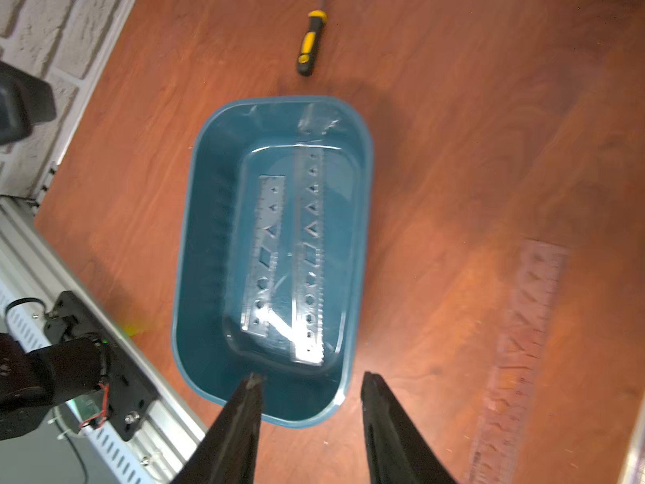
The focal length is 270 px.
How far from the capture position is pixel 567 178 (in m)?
0.22

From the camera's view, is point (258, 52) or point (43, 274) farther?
point (43, 274)

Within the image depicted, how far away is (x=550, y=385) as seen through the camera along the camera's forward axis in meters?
0.22

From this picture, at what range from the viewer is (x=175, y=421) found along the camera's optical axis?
31.2cm

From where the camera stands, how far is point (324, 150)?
27.2 centimetres

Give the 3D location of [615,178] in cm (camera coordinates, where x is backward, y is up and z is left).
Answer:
(-21.5, 4.6, -22.8)

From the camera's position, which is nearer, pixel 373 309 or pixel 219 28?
pixel 373 309

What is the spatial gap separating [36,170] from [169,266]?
32.3 centimetres

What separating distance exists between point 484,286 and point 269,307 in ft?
0.66

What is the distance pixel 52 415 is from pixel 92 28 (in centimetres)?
50.1

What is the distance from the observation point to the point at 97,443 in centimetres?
33.6

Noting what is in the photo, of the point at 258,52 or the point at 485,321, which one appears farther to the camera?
the point at 258,52

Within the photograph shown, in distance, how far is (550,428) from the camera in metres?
0.22

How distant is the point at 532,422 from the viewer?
0.22 meters

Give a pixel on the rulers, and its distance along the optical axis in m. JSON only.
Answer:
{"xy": [308, 251], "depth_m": 0.272}

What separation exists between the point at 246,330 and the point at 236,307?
0.03 meters

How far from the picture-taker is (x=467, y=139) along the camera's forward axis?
0.24 meters

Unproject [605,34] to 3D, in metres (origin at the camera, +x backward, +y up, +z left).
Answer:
(-0.220, 0.155, -0.226)
